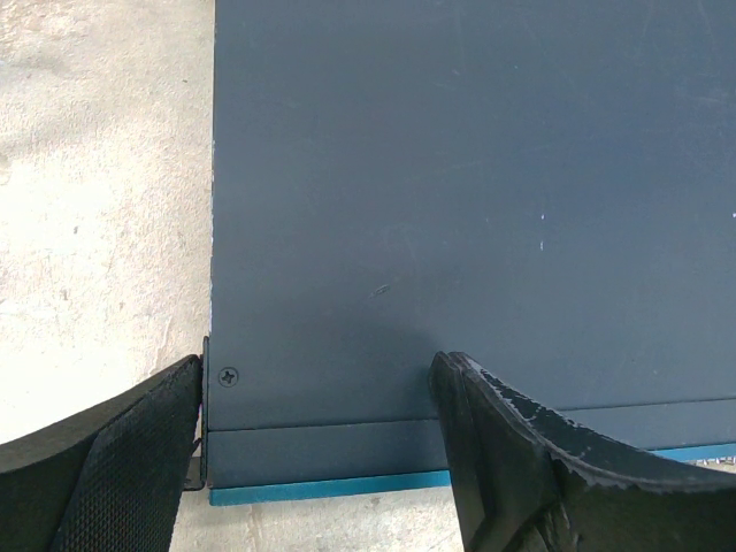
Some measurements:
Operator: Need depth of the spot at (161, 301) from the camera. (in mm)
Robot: about 176 millimeters
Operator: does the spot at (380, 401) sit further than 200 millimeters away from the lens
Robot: no
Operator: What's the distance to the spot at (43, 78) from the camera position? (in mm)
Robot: about 178 millimeters
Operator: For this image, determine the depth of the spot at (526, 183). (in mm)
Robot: about 176 millimeters
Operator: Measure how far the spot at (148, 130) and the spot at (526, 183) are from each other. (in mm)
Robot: about 141 millimeters
